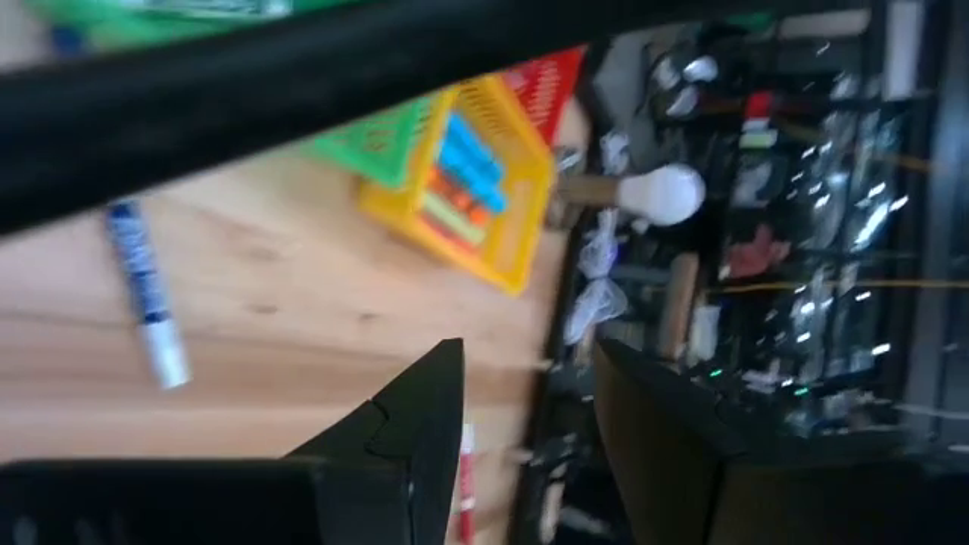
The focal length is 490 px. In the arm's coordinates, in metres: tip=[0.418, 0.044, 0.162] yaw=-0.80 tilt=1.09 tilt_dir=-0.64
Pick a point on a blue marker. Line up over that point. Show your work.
Blue marker: pixel (126, 224)
Where the gripper would land: (119, 284)
Error right in the picture ≈ 0.004 m
Error up in the picture ≈ 0.023 m
Picture right, in the arm's axes = (cos(yaw), sin(yaw)) = (cos(-0.80), sin(-0.80)) = (0.697, -0.717)
Picture up, in the arm's axes = (-sin(yaw), cos(yaw)) = (0.717, 0.697)
Move = error right * picture right + error up * picture up = 0.004 * (0.697, -0.717) + 0.023 * (0.717, 0.697) = (0.019, 0.013) m
New position = tip + move = (0.418, 0.044) + (0.019, 0.013) = (0.437, 0.057) m
Length of the move = sqrt(0.019^2 + 0.013^2) = 0.023 m
Lined up to begin with (within 0.02 m)? 0.023 >= 0.02, so no
